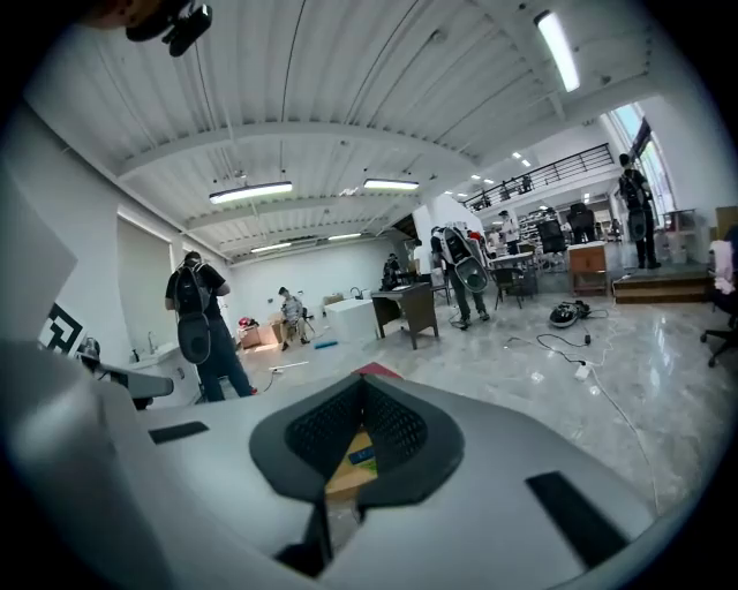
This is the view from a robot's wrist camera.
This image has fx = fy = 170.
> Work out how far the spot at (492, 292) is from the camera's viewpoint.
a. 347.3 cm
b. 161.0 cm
a
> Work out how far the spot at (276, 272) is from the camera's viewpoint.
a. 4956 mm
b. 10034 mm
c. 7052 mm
a
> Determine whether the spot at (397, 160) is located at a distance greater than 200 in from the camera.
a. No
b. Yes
a
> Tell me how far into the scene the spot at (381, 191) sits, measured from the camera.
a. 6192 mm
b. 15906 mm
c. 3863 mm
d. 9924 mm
c
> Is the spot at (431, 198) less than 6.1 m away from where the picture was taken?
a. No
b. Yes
b
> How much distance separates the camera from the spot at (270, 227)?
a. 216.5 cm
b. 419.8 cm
b
